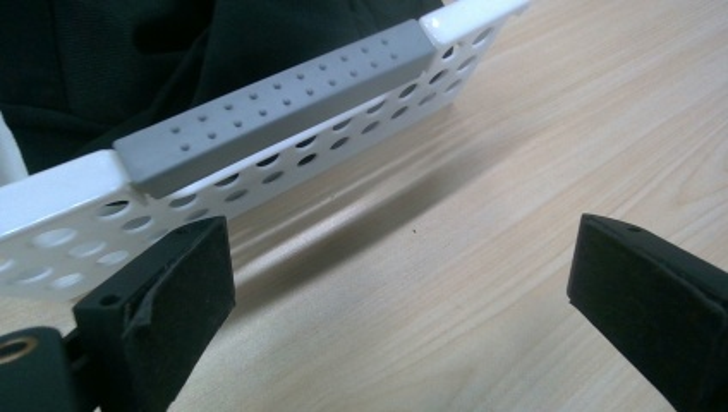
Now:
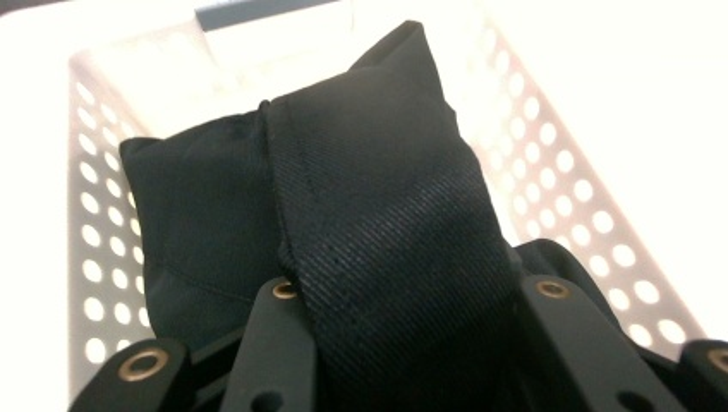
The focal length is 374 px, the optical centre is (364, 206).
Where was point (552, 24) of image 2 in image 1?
out of view
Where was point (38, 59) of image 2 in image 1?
out of view
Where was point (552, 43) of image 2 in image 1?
out of view
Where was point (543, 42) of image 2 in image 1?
out of view
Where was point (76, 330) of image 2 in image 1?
out of view
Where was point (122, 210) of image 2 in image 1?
out of view
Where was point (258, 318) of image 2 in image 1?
on the gripper
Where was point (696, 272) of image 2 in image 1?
out of view
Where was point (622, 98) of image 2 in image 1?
out of view
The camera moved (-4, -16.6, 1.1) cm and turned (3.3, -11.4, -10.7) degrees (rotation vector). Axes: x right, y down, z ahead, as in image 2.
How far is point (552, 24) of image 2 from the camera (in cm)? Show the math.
In image 1: out of view, so can't triangulate
Depth by eye ≈ 28.9 cm
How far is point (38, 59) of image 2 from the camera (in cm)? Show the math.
In image 1: out of view, so can't triangulate
Depth by eye ≈ 27.2 cm
